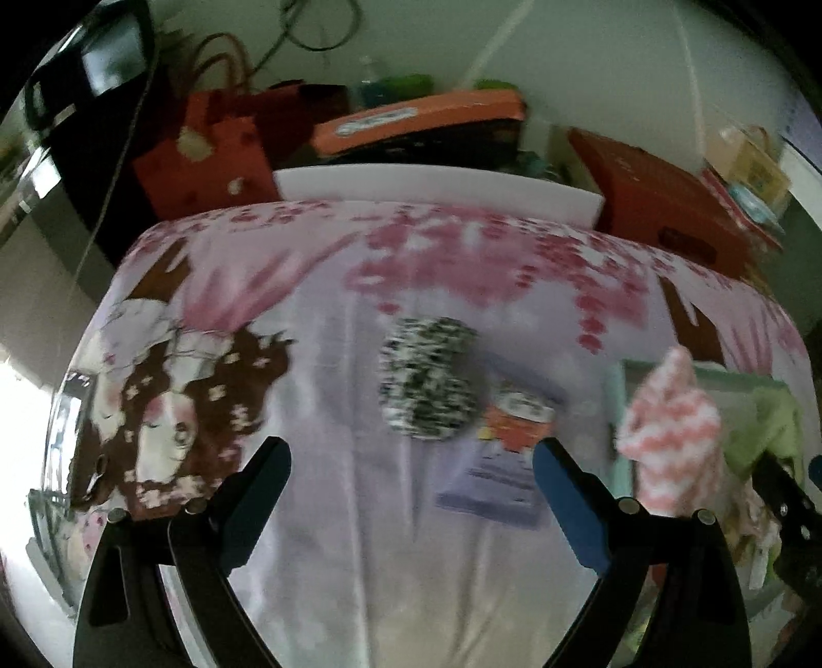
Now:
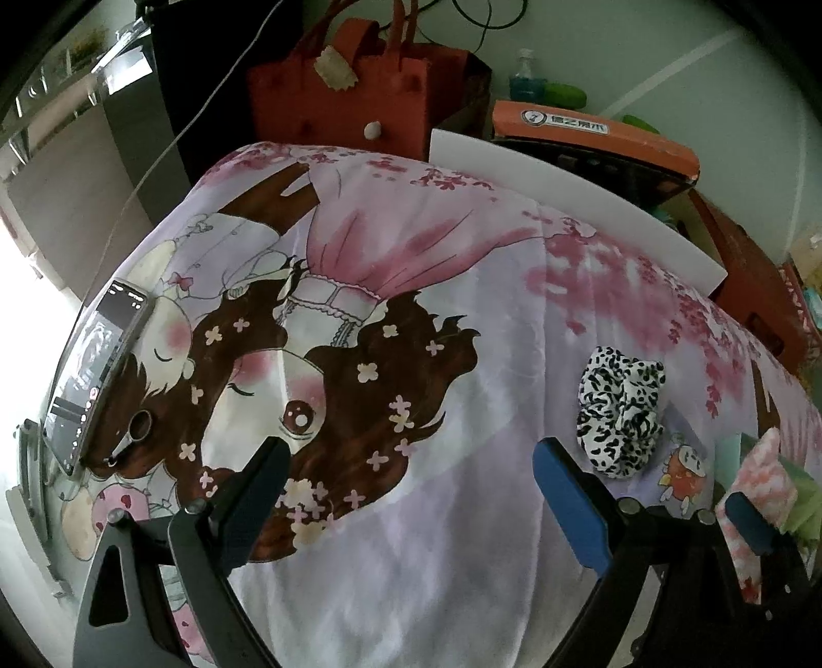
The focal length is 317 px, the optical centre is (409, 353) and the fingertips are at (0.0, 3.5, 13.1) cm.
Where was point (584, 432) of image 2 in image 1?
[384, 402]
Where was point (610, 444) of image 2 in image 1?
[403, 409]
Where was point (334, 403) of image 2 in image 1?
[200, 419]
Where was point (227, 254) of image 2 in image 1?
[134, 330]
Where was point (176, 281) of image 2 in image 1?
[106, 359]
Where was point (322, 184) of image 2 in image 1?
[195, 253]
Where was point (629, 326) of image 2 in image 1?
[459, 288]
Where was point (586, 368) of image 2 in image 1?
[382, 343]
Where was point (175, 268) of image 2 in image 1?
[104, 350]
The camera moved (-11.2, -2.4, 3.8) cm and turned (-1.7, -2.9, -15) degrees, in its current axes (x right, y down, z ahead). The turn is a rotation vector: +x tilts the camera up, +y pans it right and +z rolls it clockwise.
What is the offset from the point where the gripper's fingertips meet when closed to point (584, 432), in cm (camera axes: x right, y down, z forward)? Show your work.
In image 1: (384, 402)
Lens distortion: too large to triangulate
Estimated depth ≈ 16.0 cm
Right of the camera ≈ 10.2 cm
Down from the camera ≈ 4.6 cm
Offset = (right, down, depth) - fingertips = (10.2, 4.6, 16.0) - (0.0, 3.5, 13.1) = (10.2, 1.1, 2.9) cm
Is that point where the fingertips would close? no
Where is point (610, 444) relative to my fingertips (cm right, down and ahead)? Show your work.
In image 1: (403, 409)
Lens distortion: too large to triangulate
Estimated depth ≈ 14.4 cm
Right of the camera ≈ 11.1 cm
Down from the camera ≈ 5.0 cm
Offset = (right, down, depth) - fingertips = (11.1, 5.0, 14.4) - (0.0, 3.5, 13.1) = (11.1, 1.5, 1.3) cm
Is that point where the fingertips would close? no
